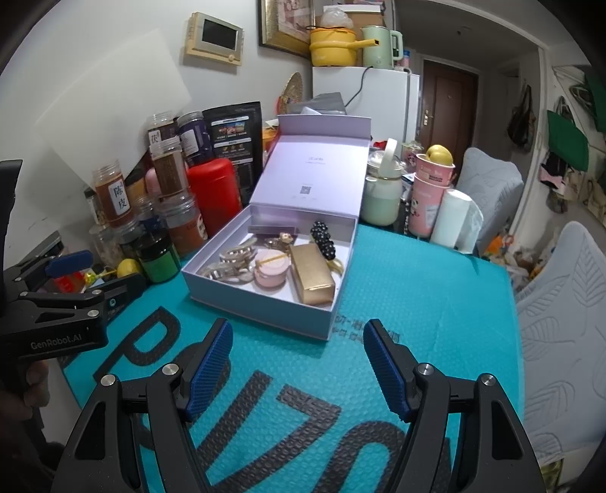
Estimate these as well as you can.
> Which object has the greater depth, pixel (227, 138) or pixel (302, 111)?
pixel (302, 111)
> checking depth order, pixel (270, 417) or pixel (339, 287) nearer the camera?
pixel (270, 417)
> Can you tell how far pixel (163, 85) is from the camera in cm?
35.3 centimetres
> Which is further off, pixel (253, 417) or pixel (280, 201)?
pixel (280, 201)
